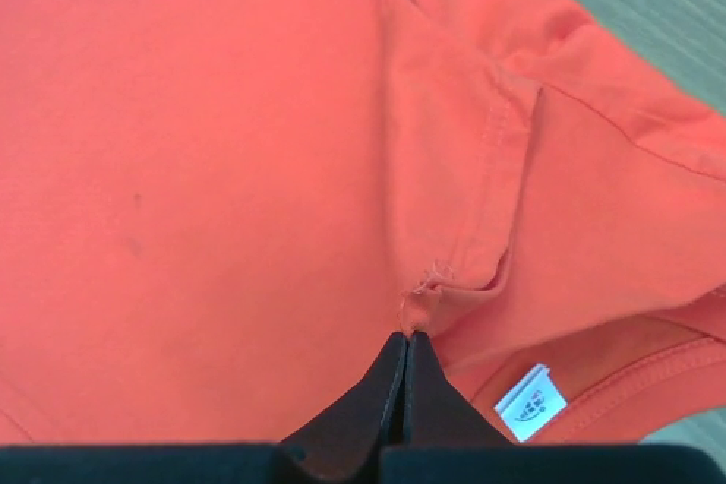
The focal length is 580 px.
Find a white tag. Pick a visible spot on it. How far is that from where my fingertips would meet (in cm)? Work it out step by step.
Where the fingertips would meet: at (410, 346), depth: about 14.9 cm
White tag: at (533, 402), depth: about 23.3 cm
Forward = object depth - fingertip depth = 23.3 - 14.9 = 8.4 cm
Right of the fingertips: about 4.7 cm
Down from the fingertips: about 3.3 cm
Straight-line distance = sqrt(forward^2 + right^2 + down^2) = sqrt(8.4^2 + 4.7^2 + 3.3^2) = 10.2 cm
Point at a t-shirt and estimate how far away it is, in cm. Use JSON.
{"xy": [262, 146], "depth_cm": 26.3}
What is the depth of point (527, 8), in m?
0.26
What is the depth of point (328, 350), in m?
0.25
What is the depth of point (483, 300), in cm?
23.1
